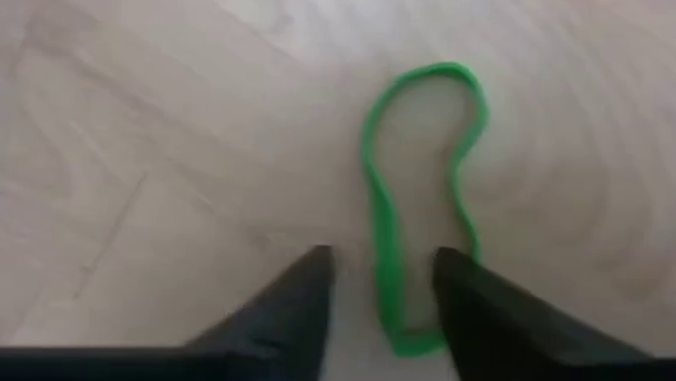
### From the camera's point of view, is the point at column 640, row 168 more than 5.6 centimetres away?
yep

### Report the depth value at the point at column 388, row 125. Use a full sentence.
Relative to the camera, the point at column 388, row 125 sits at a depth of 9.6 centimetres.

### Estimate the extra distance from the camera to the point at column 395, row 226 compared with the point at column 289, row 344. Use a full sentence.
Measured from the camera, the point at column 395, row 226 sits behind the point at column 289, row 344 by 4.0 centimetres.

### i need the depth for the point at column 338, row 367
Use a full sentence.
The depth of the point at column 338, row 367 is 11.0 centimetres.

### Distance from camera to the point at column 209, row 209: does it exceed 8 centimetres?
yep

